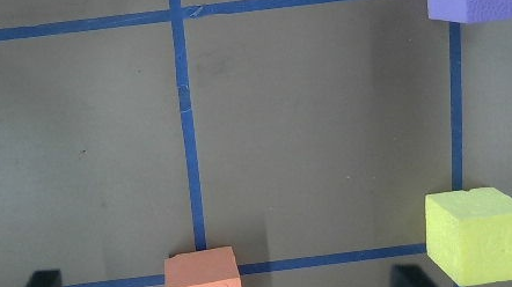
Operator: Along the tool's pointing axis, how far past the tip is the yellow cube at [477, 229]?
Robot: Looks like 266 mm.
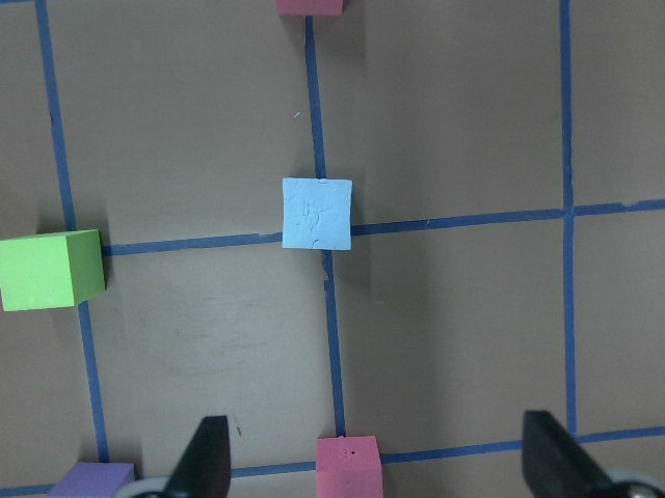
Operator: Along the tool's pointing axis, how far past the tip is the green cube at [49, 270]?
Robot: Looks like 248 mm.
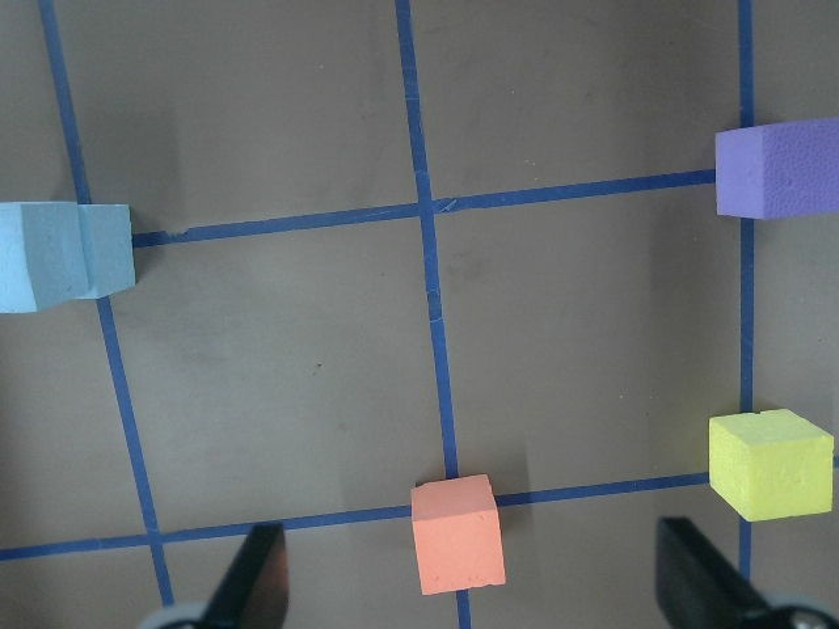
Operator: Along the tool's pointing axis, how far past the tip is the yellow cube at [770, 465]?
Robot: Looks like 263 mm.
